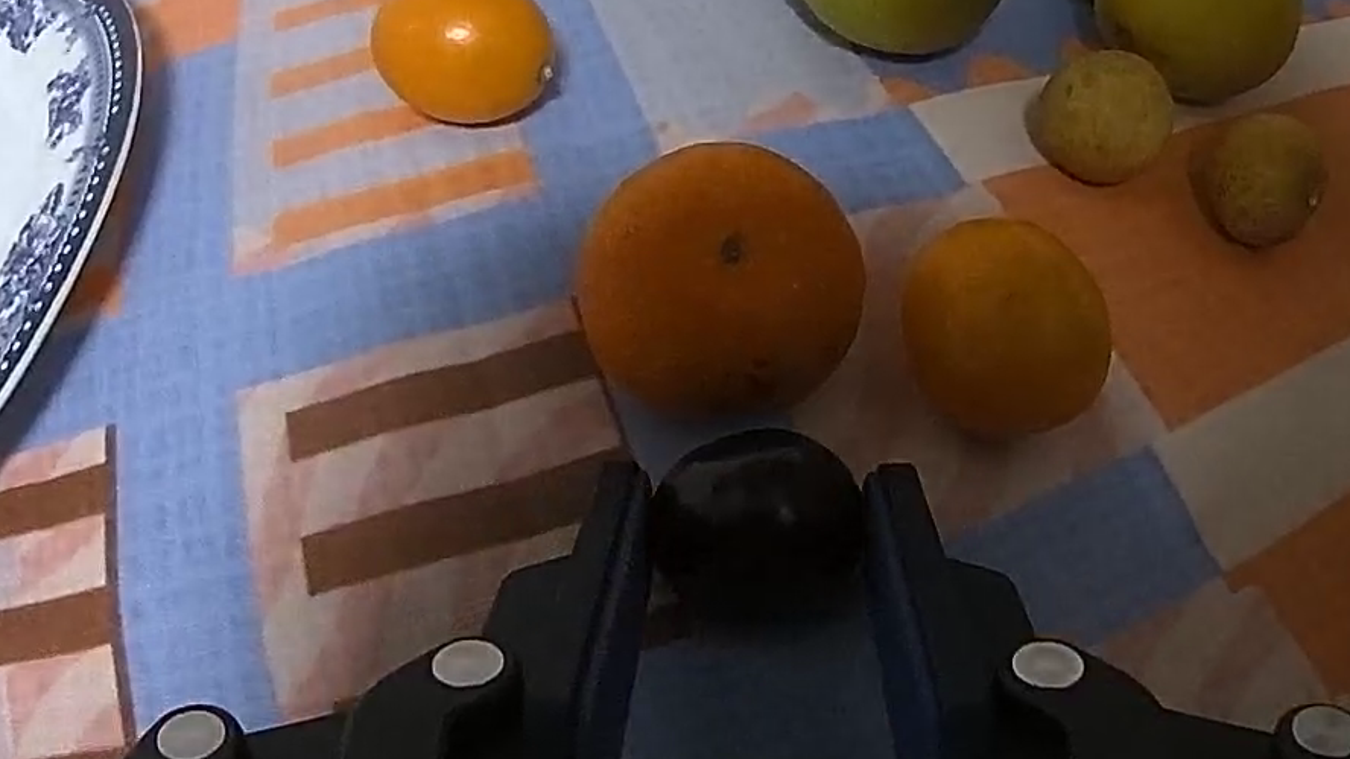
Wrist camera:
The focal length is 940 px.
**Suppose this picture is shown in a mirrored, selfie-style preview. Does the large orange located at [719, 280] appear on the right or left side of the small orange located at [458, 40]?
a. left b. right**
a. left

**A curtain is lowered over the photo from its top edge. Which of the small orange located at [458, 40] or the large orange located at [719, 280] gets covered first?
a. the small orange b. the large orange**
a. the small orange

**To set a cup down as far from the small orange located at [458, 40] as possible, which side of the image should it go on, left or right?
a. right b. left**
a. right

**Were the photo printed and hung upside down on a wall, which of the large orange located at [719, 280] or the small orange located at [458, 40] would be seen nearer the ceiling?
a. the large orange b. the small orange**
a. the large orange

